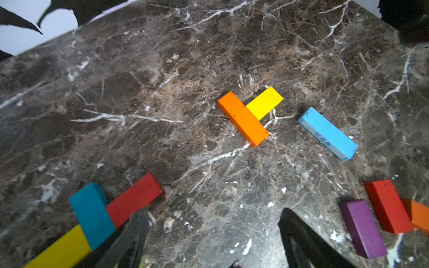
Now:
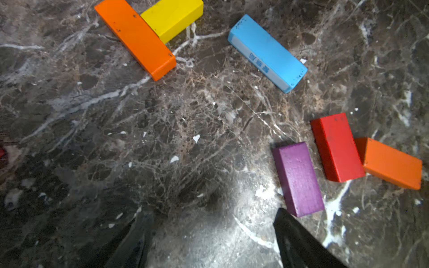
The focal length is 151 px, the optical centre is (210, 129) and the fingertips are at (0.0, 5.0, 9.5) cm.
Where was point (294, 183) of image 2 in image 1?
[362, 232]
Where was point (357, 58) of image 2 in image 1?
[390, 137]
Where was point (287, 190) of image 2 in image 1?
[356, 236]
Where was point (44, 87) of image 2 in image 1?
[185, 148]
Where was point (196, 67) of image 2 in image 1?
[279, 139]
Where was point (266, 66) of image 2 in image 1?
[328, 142]
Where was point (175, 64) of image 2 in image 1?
[266, 137]
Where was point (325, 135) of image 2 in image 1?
[378, 195]
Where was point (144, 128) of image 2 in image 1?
[248, 180]
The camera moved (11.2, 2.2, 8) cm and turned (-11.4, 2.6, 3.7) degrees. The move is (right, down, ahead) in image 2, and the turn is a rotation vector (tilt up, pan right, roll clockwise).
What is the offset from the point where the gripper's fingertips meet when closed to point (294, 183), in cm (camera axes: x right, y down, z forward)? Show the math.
Match in image 1: (362, 232)
Lens distortion: small
Corrected for the turn = (362, 232) rotated by (11.4, -2.6, -3.7) degrees = (340, 182)
Shift in x = 340 - 294 = 46 px
Pixels from centre = 340 - 210 = 130 px
Depth = (focal length × move right - pixels from centre × move ahead) / shift = (151 × 11.2 - 130 × 8) / 46 = (1691.2 - 1040) / 46 = 651.2 / 46 = 14.2 cm
Right of the camera ≈ 8.0 cm
Down from the camera ≈ 4.8 cm
From the fingertips = (right, down, depth) - fingertips = (8.0, 4.8, 14.2) - (0.0, 5.0, 9.5) = (8.0, -0.2, 4.7) cm
Between the fingers? no
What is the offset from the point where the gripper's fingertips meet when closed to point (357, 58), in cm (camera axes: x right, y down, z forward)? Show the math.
Match in image 1: (390, 137)
Lens distortion: small, but non-square pixels can throw off triangulation
Depth ≈ 18.3 cm
Right of the camera ≈ 17.9 cm
Down from the camera ≈ -8.1 cm
From the fingertips = (right, down, depth) - fingertips = (17.9, -8.1, 18.3) - (0.0, 5.0, 9.5) = (17.9, -13.1, 8.8) cm
Between the fingers? no
